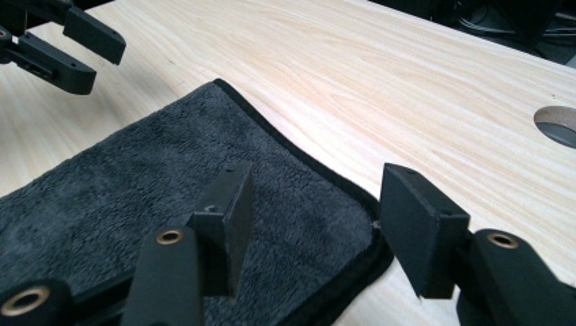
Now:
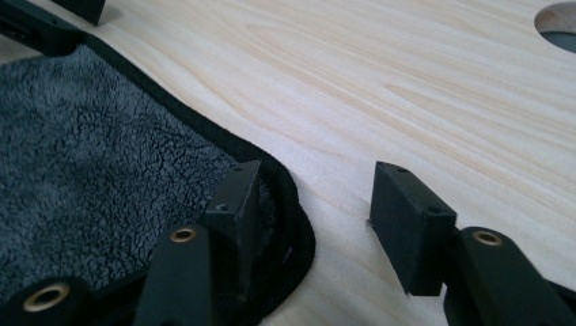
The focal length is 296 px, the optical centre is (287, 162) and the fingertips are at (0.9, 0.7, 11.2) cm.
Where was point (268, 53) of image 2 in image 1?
[349, 118]
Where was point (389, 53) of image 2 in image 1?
[434, 128]
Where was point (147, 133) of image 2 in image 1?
[280, 167]
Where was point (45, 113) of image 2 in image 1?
[203, 145]
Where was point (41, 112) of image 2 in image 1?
[200, 144]
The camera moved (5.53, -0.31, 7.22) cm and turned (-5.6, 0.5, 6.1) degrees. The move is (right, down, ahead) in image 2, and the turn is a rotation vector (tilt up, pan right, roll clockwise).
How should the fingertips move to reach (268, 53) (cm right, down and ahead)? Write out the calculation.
In image 1: (349, 118)
Lens distortion: small
Without the rotation = (349, 118) rotated by (5.6, -0.5, -6.1) degrees = (341, 82)
Parallax in x = 341 - 268 = 73 px
Pixels from centre = 341 - 287 = 54 px
Depth = (focal length * move right - pixels from centre * move ahead) / parallax = (296 * 5.53 - 54 * 7.22) / 73 = (1636.88 - 389.88) / 73 = 1247 / 73 = 17.1 cm
Right of the camera = (x - centre x) * depth / focal length = (268 - 287) * 17.1 / 296 = -1.1 cm
Down from the camera = (y - centre y) * depth / focal length = (53 - 162) * 17.1 / 296 = -6.3 cm
From the fingertips = (right, down, depth) - fingertips = (-1.1, -6.3, 17.1) - (0.9, 0.7, 11.2) = (-2.0, -7.0, 5.9) cm
Is that point where the fingertips would close? no
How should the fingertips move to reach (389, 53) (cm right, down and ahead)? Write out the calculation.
In image 1: (434, 128)
Lens distortion: small
Without the rotation = (434, 128) rotated by (5.6, -0.5, -6.1) degrees = (427, 83)
Parallax in x = 427 - 389 = 38 px
Pixels from centre = 427 - 287 = 140 px
Depth = (focal length * move right - pixels from centre * move ahead) / parallax = (296 * 5.53 - 140 * 7.22) / 38 = (1636.88 - 1010.8) / 38 = 626.08 / 38 = 16.5 cm
Right of the camera = (x - centre x) * depth / focal length = (389 - 287) * 16.5 / 296 = 5.7 cm
Down from the camera = (y - centre y) * depth / focal length = (53 - 162) * 16.5 / 296 = -6.1 cm
From the fingertips = (right, down, depth) - fingertips = (5.7, -6.1, 16.5) - (0.9, 0.7, 11.2) = (4.8, -6.8, 5.3) cm
Is that point where the fingertips would close? no
